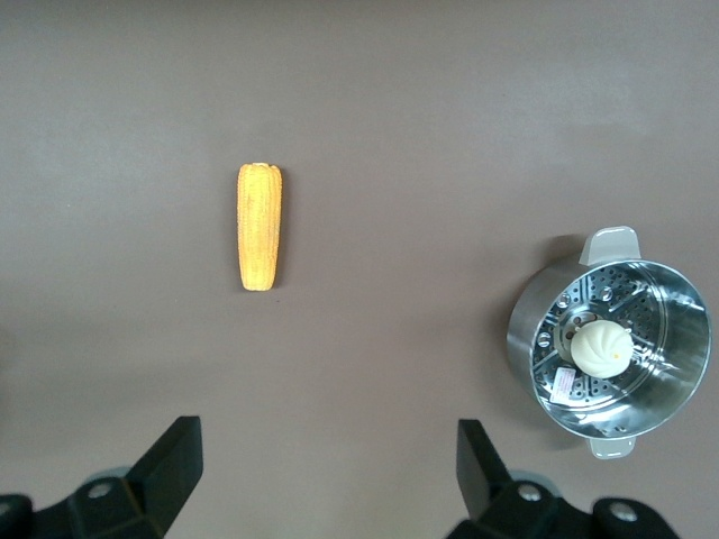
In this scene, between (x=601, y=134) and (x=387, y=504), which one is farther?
(x=387, y=504)

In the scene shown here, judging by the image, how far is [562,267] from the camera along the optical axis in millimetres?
560

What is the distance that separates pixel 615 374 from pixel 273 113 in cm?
55.9

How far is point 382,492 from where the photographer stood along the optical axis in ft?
2.096

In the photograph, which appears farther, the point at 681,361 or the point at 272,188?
the point at 681,361

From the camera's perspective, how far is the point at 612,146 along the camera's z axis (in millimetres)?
569

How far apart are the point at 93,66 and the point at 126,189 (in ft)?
0.473

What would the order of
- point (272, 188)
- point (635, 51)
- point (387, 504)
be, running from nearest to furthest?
point (272, 188) → point (635, 51) → point (387, 504)

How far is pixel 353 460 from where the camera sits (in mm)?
626

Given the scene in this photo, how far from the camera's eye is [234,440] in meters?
0.606

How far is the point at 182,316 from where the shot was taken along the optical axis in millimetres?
568

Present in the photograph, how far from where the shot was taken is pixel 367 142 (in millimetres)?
545

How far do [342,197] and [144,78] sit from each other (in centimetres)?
27.3

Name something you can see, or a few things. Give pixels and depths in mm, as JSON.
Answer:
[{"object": "corn", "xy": [260, 228], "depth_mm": 502}]

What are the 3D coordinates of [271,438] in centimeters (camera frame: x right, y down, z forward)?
(-12.8, 23.5, 61.0)

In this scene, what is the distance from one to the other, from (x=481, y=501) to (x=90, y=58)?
1.997 feet

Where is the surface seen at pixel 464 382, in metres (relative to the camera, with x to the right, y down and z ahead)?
(0.145, 0.158, 0.616)

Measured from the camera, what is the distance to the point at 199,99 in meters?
0.521
